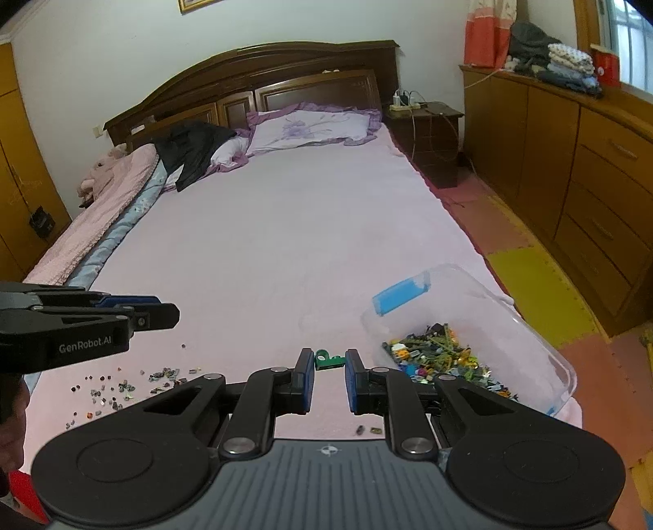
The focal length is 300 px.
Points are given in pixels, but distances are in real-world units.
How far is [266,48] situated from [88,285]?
5.709 feet

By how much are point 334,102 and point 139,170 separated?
128.6 cm

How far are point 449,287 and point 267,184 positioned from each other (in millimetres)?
959

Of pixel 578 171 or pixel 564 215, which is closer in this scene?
pixel 578 171

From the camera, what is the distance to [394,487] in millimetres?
44

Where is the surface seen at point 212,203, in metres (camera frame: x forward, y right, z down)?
(1.192, -0.509, -0.342)

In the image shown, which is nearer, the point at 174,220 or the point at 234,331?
the point at 234,331

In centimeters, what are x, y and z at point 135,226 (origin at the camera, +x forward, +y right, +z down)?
(126.6, -98.2, -28.9)

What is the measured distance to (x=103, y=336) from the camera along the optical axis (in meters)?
0.12

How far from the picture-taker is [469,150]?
6.435ft

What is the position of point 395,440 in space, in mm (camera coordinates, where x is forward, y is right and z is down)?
(58, 14, 33)

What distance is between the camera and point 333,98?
169.2 cm

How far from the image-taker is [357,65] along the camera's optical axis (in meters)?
1.63

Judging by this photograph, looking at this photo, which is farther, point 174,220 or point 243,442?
point 174,220

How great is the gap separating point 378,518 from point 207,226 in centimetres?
112.5

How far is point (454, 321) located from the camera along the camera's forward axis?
1.740ft

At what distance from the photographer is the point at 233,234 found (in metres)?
0.95

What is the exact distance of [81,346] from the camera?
10.6cm

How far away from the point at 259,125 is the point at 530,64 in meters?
1.73

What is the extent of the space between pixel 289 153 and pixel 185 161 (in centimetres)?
63.3

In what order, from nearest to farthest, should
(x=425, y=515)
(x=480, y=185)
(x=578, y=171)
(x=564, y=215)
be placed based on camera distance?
(x=425, y=515), (x=578, y=171), (x=564, y=215), (x=480, y=185)

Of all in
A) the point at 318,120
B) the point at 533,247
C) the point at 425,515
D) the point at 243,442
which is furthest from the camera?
the point at 318,120

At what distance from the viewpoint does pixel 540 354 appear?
0.47 m
